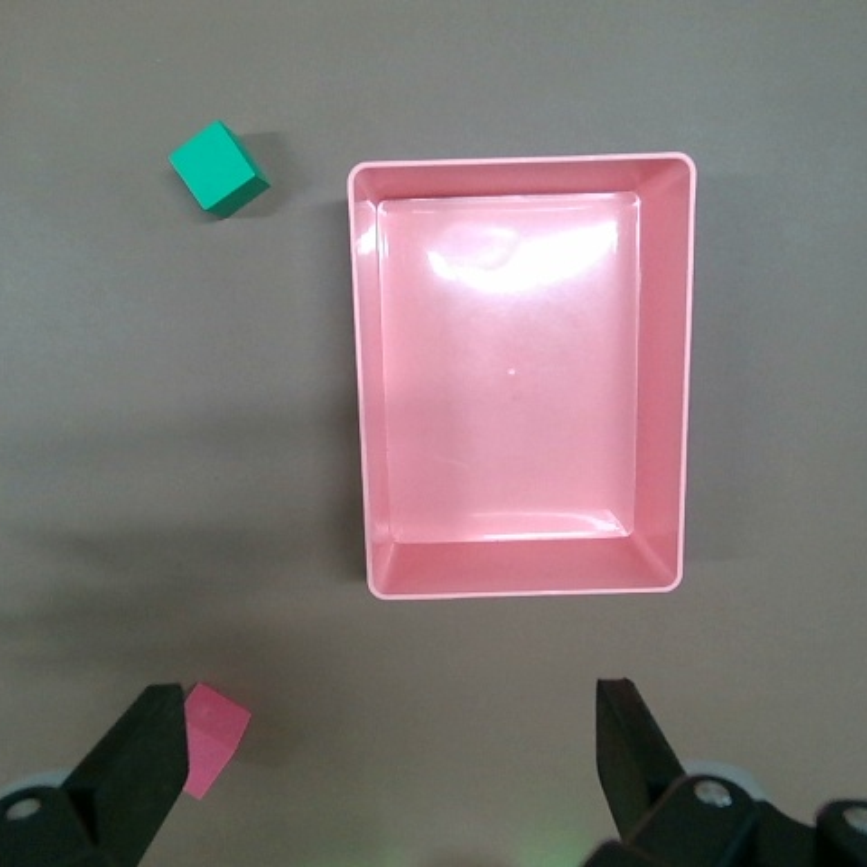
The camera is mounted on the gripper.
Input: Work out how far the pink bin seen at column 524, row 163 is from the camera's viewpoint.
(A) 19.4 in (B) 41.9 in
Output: A
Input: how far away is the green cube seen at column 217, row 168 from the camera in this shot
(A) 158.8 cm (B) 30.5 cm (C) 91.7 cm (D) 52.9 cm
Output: D
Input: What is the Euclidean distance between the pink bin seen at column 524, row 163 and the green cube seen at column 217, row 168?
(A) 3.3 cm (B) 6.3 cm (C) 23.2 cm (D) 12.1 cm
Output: C
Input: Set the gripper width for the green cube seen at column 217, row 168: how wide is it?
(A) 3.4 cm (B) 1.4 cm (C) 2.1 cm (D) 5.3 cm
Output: D
